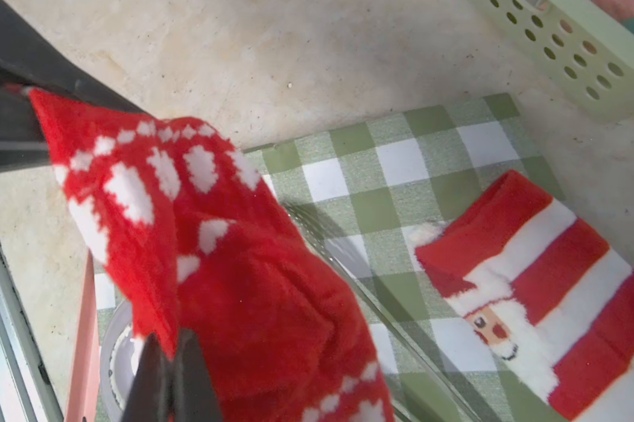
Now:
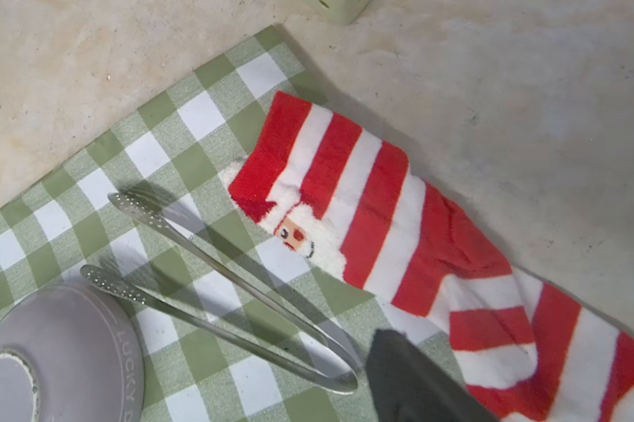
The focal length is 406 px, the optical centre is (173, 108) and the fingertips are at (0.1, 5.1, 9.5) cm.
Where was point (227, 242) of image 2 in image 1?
[396, 302]
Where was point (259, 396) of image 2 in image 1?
out of view
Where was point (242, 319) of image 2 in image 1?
[396, 387]
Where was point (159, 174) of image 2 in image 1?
[331, 204]
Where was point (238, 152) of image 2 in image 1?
[433, 214]
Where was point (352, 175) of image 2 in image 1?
[587, 293]
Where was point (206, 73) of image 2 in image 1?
[418, 120]
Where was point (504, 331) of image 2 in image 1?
out of view
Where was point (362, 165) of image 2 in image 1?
[603, 287]
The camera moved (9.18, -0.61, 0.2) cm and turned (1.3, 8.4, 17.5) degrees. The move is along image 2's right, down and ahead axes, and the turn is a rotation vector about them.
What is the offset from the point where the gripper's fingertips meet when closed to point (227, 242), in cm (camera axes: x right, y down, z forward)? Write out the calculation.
In image 1: (396, 302)
Lens distortion: small
Without the rotation = (396, 302) rotated by (-1.3, -8.4, -17.5) degrees = (371, 236)
Shift in x = 371 − 227 = 144 px
Pixels from centre = 371 − 173 = 198 px
Depth = (focal length × move right − pixels from centre × move ahead) ÷ shift = (406 × 9.18 − 198 × 0.2) ÷ 144 = (3727.08 − 39.6) ÷ 144 = 3687.48 ÷ 144 = 25.6 cm
Right of the camera ≈ 3.4 cm
Down from the camera ≈ 7.9 cm
From the fingertips = (right, down, depth) − fingertips = (3.4, 7.9, 25.6) − (0.1, 5.1, 9.5) = (3.3, 2.8, 16.1) cm
Would closing now pinch that exact spot? no
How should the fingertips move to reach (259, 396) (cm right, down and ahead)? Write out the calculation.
In image 1: out of view, so can't triangulate
Depth by eye ≈ 23.1 cm
Right of the camera ≈ 4.9 cm
Down from the camera ≈ 15.3 cm
From the fingertips = (right, down, depth) − fingertips = (4.9, 15.3, 23.1) − (0.1, 5.1, 9.5) = (4.8, 10.2, 13.6) cm
Would closing now pinch that exact spot? no
